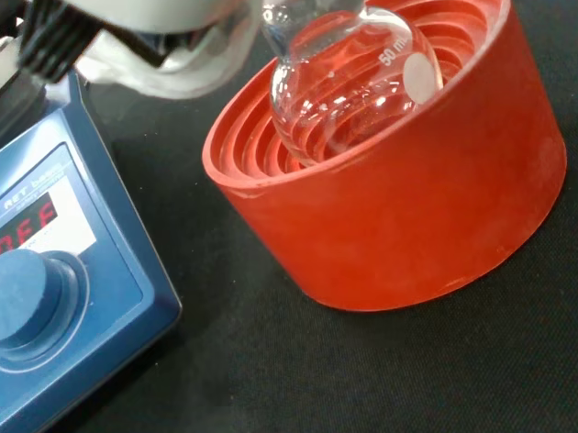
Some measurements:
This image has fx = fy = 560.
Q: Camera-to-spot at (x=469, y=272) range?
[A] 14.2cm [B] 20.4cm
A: A
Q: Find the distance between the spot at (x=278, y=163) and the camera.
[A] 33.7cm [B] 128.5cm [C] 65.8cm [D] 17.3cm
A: D
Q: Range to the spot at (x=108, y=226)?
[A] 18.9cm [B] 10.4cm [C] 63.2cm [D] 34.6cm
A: A
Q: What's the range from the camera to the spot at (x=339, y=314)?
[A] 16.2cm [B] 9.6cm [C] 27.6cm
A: A
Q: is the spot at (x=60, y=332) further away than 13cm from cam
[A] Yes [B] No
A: A
